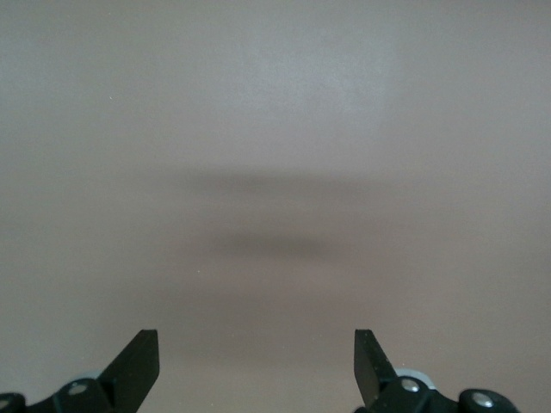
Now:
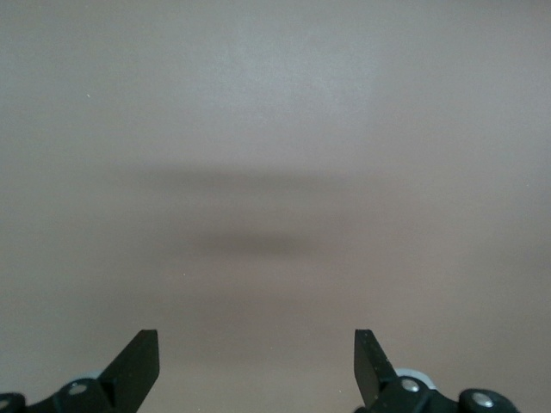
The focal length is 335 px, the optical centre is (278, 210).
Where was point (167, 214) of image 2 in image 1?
[182, 212]
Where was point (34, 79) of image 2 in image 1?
[61, 83]
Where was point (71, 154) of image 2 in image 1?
[93, 153]
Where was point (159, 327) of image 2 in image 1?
[174, 322]
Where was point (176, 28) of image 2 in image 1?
[192, 32]
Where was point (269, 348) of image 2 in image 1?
[281, 348]
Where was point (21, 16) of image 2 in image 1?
[52, 25]
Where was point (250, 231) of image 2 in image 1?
[262, 231]
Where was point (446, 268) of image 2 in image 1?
[465, 274]
